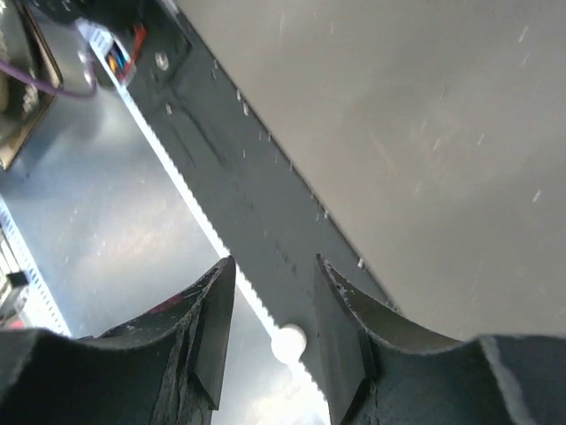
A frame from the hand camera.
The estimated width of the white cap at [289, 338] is 34 mm.
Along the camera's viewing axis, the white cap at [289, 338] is 341 mm out.
